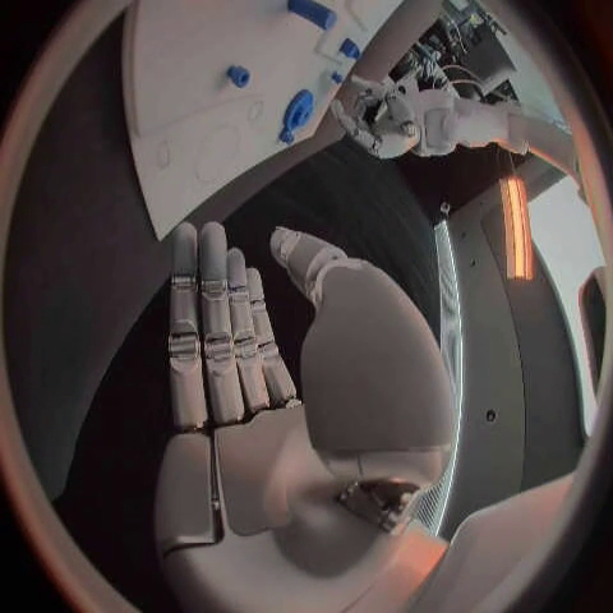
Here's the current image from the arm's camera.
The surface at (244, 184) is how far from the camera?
About 27.7 centimeters
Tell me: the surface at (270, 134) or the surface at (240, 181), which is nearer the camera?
The surface at (270, 134)
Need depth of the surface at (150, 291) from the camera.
About 19.0 centimeters
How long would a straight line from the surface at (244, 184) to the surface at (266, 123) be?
About 11.4 centimeters
